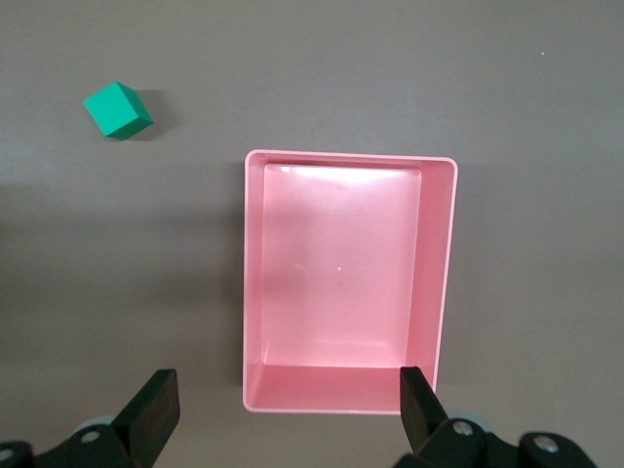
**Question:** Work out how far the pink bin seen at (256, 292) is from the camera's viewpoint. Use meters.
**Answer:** 0.510

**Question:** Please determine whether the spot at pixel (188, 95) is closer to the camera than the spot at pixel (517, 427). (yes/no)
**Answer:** yes

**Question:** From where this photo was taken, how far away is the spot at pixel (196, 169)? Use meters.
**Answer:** 0.515

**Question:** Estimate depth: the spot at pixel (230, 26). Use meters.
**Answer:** 0.486

